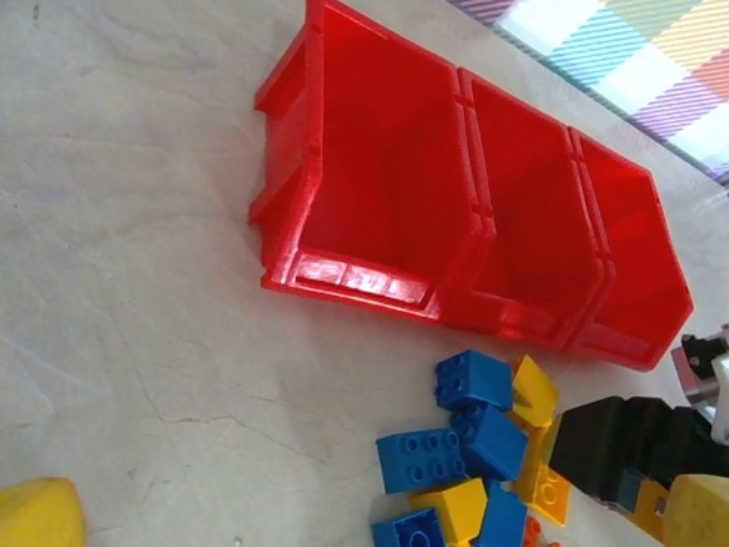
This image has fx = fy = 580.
camera-to-point at (250, 101) minus camera-to-point at (207, 262)? Round it. My estimate is 7 cm.
Estimate the real-world distance between the point at (343, 87) and the point at (119, 212). Round it. About 19 cm.
What's the camera depth reading for the point at (343, 87)? Round it. It's 42 cm away.
How far from the camera would you say the point at (119, 212) is? Round it. Roughly 31 cm from the viewpoint.
Would you say the point at (275, 113) or the point at (9, 99) is farther from the camera? That's the point at (275, 113).
Please verify whether the lens is less than 90 cm from the point at (355, 87). yes
